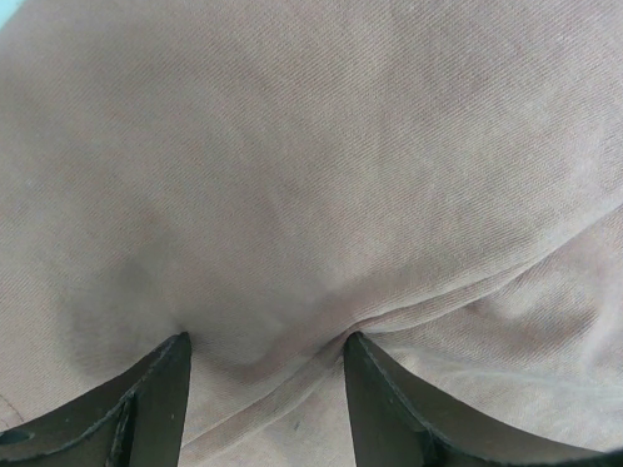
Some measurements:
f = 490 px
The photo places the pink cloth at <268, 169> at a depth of 4.9 inches.
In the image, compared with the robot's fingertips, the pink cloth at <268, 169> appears higher.
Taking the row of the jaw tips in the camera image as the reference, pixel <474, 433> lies below it.
